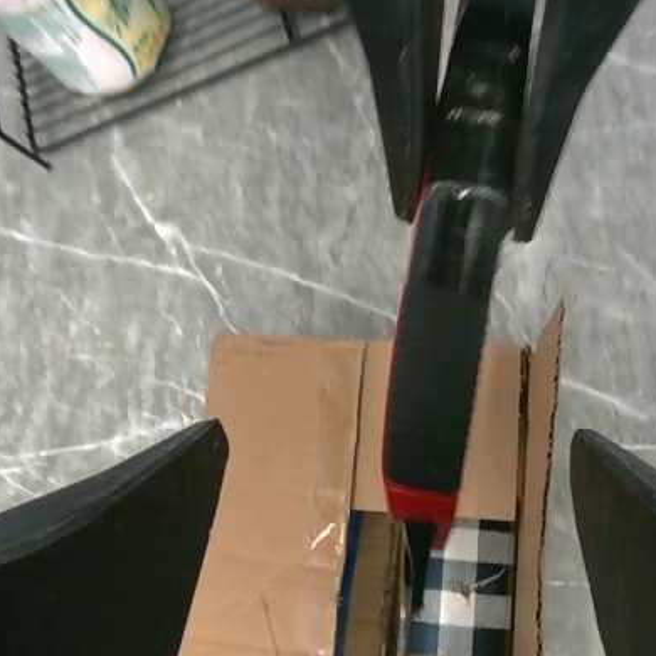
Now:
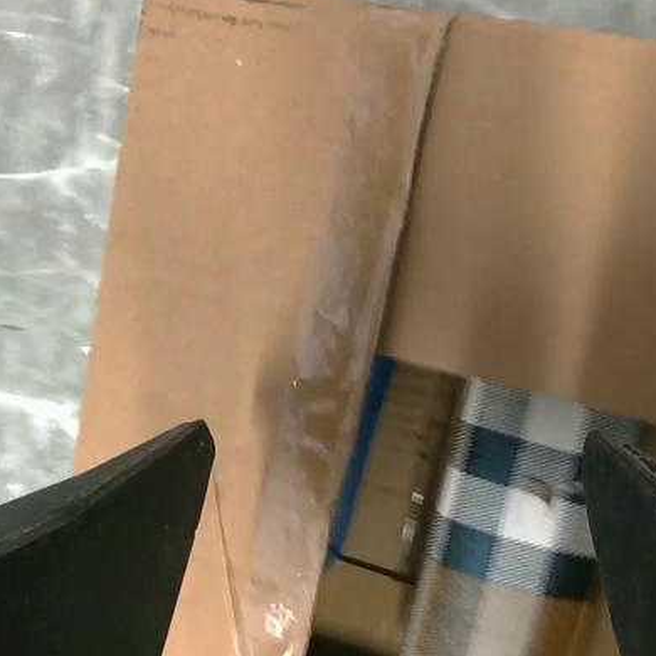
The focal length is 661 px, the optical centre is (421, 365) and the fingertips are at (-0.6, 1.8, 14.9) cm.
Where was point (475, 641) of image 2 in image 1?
out of view
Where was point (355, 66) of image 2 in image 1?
[323, 367]
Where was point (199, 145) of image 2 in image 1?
[247, 416]
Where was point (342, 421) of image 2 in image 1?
[336, 548]
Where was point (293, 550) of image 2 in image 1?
[316, 628]
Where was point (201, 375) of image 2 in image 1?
[254, 536]
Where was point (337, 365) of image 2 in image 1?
[330, 518]
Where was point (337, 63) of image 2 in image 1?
[314, 367]
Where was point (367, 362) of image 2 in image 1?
[346, 513]
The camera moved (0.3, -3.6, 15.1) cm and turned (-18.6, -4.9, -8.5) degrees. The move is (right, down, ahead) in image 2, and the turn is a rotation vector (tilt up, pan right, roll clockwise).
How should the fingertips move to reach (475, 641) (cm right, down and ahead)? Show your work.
In image 1: out of view, so can't triangulate
Depth ≈ 22.8 cm
Right of the camera = (x − centre x) × depth / focal length = (475 − 421) × 22.8 / 661 = 1.9 cm
Down from the camera = (y − centre y) × depth / focal length = (641 − 365) × 22.8 / 661 = 9.5 cm
From the fingertips = (right, down, depth) − fingertips = (1.9, 9.5, 22.8) − (-0.6, 1.8, 14.9) = (2.5, 7.7, 7.9) cm
Between the fingers? no
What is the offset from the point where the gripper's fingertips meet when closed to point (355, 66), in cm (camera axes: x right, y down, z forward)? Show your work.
In image 1: (323, 367)
Lens distortion: small
Without the rotation = (323, 367) rotated by (18.6, 4.9, 8.5) degrees = (394, 135)
Disparity in y = 135 − 66 = 69 px
Pixels from centre = 135 − 365 = -230 px
Depth = (focal length × move down − pixels from centre × move ahead) / disparity = (661 × (-3.6) − (-230) × 15.1) / 69 = (-2379.6 − (-3473)) / 69 = 1093.4 / 69 = 15.8 cm
Right of the camera = (x − centre x) × depth / focal length = (355 − 421) × 15.8 / 661 = -1.6 cm
Down from the camera = (y − centre y) × depth / focal length = (66 − 365) × 15.8 / 661 = -7.1 cm
From the fingertips = (right, down, depth) − fingertips = (-1.6, -7.1, 15.8) − (-0.6, 1.8, 14.9) = (-1.0, -8.9, 0.9) cm
Between the fingers? no
